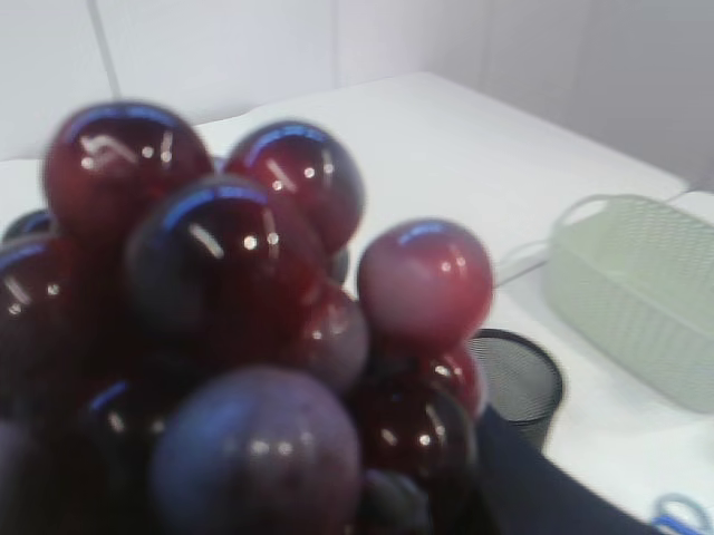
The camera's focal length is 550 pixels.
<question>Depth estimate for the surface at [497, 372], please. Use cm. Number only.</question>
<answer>37.9</answer>
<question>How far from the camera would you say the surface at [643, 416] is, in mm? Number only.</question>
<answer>445</answer>
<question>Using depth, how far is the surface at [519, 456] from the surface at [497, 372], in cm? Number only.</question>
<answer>31.3</answer>
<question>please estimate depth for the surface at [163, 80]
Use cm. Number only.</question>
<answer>81.4</answer>
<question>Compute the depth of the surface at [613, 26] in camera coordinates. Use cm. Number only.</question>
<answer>106.1</answer>
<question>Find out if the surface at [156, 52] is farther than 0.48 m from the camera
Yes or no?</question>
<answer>yes</answer>
